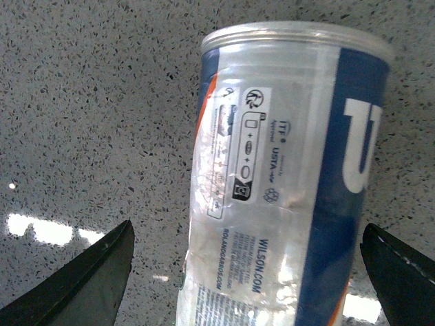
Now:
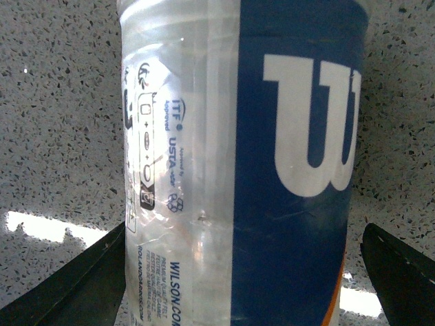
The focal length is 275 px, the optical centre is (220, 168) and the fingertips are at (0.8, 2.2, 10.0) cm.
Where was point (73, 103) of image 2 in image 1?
[99, 115]
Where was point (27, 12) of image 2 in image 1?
[64, 41]
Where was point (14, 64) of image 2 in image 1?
[51, 83]
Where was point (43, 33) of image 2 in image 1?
[75, 58]
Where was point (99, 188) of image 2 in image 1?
[119, 186]
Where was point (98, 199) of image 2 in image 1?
[117, 196]
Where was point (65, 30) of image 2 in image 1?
[94, 56]
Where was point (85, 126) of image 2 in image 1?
[109, 135]
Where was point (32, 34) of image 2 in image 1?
[66, 58]
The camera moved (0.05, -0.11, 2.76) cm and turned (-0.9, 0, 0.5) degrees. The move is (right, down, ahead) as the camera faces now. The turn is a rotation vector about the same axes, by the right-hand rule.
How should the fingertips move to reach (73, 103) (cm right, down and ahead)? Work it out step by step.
Match in image 1: (99, 115)
Lens distortion: small
Without the rotation = (99, 115) rotated by (0.9, 0, -0.5) degrees = (98, 112)
Disparity in x = 98 - 73 = 25 px
Pixels from centre = 98 - 220 = -122 px
Depth = (focal length × move right - pixels from centre × move ahead) / disparity = (275 × 0.05 - (-122) × 2.76) / 25 = (13.75 - (-336.72)) / 25 = 350.47 / 25 = 14.0 cm
Right of the camera = (x - centre x) × depth / focal length = (73 - 220) × 14.0 / 275 = -7.5 cm
Down from the camera = (y - centre y) × depth / focal length = (103 - 168) × 14.0 / 275 = -3.3 cm
Offset = (right, down, depth) - fingertips = (-7.5, -3.3, 14.0) - (0.8, 2.2, 10.0) = (-8.3, -5.5, 4.0) cm
Would closing now pinch that exact spot? no
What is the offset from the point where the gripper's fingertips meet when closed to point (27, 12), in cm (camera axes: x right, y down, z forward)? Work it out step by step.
Match in image 1: (64, 41)
Lens distortion: small
Without the rotation = (64, 41) rotated by (0.9, 0, -0.5) degrees = (62, 37)
Disparity in x = 62 - 27 = 35 px
Pixels from centre = 62 - 220 = -158 px
Depth = (focal length × move right - pixels from centre × move ahead) / disparity = (275 × 0.05 - (-158) × 2.76) / 35 = (13.75 - (-436.08)) / 35 = 449.83 / 35 = 12.9 cm
Right of the camera = (x - centre x) × depth / focal length = (27 - 220) × 12.9 / 275 = -9.1 cm
Down from the camera = (y - centre y) × depth / focal length = (12 - 168) × 12.9 / 275 = -7.3 cm
Offset = (right, down, depth) - fingertips = (-9.1, -7.3, 12.9) - (0.8, 2.2, 10.0) = (-9.9, -9.5, 2.9) cm
Would closing now pinch that exact spot? no
